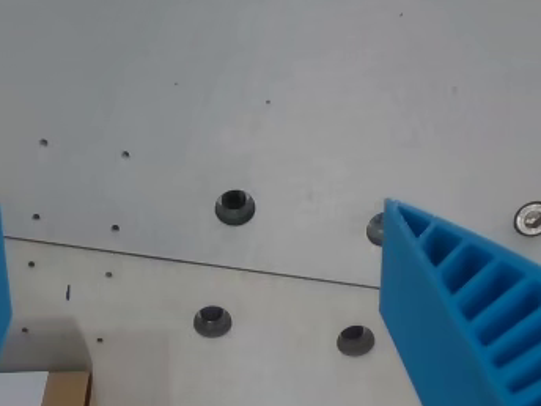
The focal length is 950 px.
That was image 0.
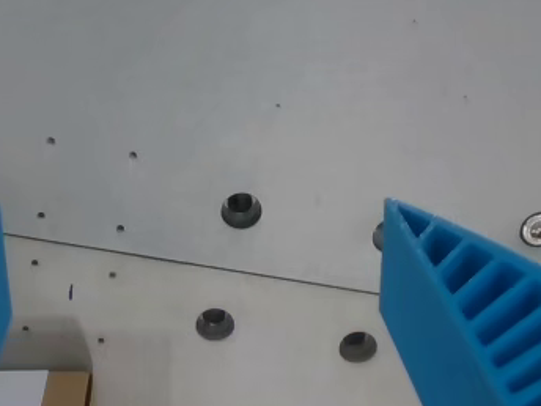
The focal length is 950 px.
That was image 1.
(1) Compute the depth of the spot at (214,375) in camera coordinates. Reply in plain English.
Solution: 45.9 cm from the camera.
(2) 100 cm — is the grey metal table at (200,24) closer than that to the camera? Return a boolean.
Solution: True
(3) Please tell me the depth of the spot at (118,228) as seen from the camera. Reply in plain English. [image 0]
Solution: 42.6 cm from the camera.
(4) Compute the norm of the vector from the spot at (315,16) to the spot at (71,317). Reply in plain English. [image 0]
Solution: Roughly 17.7 cm in a straight line.
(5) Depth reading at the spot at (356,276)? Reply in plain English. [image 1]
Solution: Estimated at 44.3 cm.
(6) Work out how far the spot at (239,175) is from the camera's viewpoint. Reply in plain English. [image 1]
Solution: It's roughly 41.8 cm from the lens.
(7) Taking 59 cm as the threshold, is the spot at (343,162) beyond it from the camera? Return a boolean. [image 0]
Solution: False
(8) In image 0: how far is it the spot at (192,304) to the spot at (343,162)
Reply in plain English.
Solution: They're about 9.7 cm apart.
